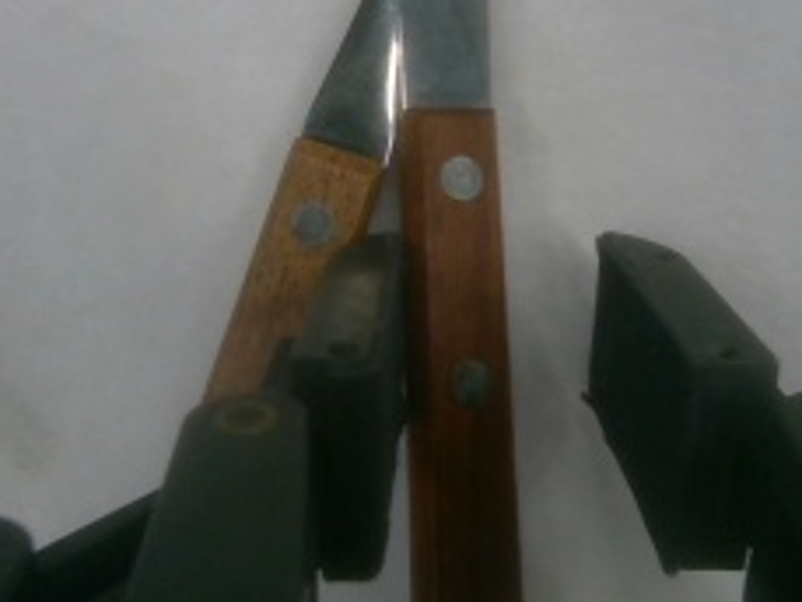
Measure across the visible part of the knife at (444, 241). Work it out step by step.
Actual size ≈ 1.1 cm
Opposite edges: (407, 243), (502, 239)
Apparent size = √((502 − 407)² + (243 − 239)²) = 95 px
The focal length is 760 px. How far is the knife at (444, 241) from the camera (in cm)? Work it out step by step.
Depth = focal length × actual size / apparent size = 760 × 1.1 / 95 = 8.8 cm
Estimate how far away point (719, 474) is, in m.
0.07
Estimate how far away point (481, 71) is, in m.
0.09
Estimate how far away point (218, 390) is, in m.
0.09
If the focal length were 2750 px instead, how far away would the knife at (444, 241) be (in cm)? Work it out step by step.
Depth = focal length × actual size / apparent size = 2750 × 1.1 / 95 = 31.8 cm
